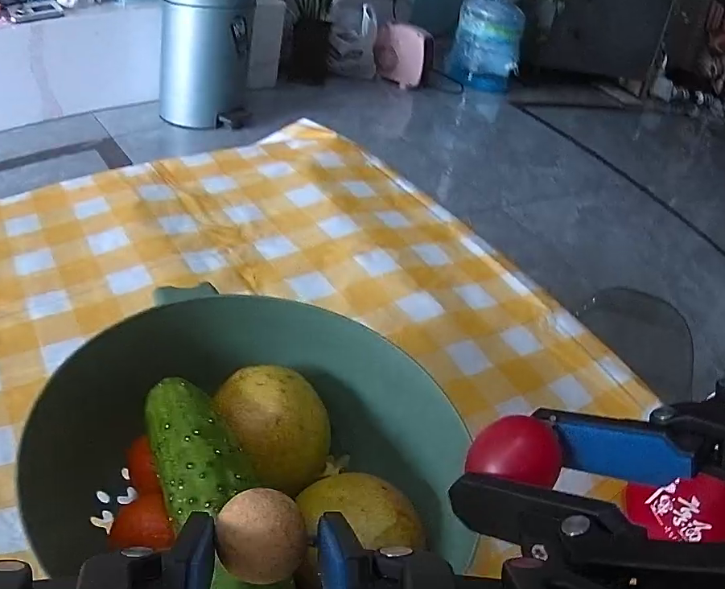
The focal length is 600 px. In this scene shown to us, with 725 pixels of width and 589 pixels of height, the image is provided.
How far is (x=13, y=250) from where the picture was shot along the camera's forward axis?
0.420 meters

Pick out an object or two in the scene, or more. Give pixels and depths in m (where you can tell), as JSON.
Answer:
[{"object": "green bowl", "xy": [76, 410], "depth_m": 0.248}, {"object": "cucumber", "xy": [218, 492]}, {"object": "red cup", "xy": [695, 512], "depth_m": 0.287}, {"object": "small round brown fruit", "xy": [259, 536], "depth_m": 0.132}]

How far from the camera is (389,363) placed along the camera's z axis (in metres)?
0.300

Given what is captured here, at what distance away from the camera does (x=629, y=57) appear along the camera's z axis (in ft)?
9.625

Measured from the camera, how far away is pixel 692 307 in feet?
4.713

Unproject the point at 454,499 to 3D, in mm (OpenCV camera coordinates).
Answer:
(26, 54, 154)

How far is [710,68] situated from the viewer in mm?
3992

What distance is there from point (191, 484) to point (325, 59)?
1.993 m

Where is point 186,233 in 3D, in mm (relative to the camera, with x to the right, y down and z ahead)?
(-141, -51, 471)

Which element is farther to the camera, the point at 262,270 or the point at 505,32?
the point at 505,32

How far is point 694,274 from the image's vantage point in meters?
1.596

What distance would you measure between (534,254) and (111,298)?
1.176 metres

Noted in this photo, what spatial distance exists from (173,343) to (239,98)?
1441 millimetres

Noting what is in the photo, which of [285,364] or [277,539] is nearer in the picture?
[277,539]

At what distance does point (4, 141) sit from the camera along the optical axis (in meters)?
1.375

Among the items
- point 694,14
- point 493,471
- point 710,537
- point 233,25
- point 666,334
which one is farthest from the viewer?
point 694,14

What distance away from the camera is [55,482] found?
224mm

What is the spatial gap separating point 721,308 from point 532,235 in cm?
61.5
